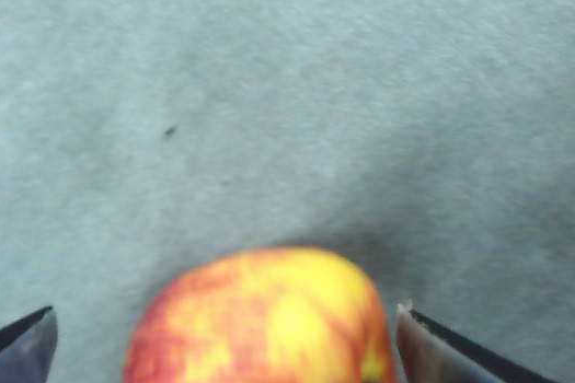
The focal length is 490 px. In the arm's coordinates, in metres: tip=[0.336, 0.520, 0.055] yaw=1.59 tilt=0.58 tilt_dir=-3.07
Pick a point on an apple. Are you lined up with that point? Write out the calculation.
Apple: at (269, 370)
Spot straight below the gripper: (232, 320)
Gap right in the picture: about 0.008 m
Gap up in the picture: about -0.010 m
Picture right, in the arm's axes = (cos(yaw), sin(yaw)) = (cos(1.59), sin(1.59)) = (-0.019, 1.000)
Picture up, in the arm's axes = (-sin(yaw), cos(yaw)) = (-1.000, -0.019)
Move = gap right * picture right + gap up * picture up = 0.008 * (-0.019, 1.000) + (-0.010) * (-1.000, -0.019) = (0.010, 0.008) m
New position = tip + move = (0.336, 0.520) + (0.010, 0.008) = (0.346, 0.528) m
Distance to move = sqrt(0.010^2 + 0.008^2) = 0.013 m
Lined up (within 0.02 m)? 0.013 < 0.02, so yes
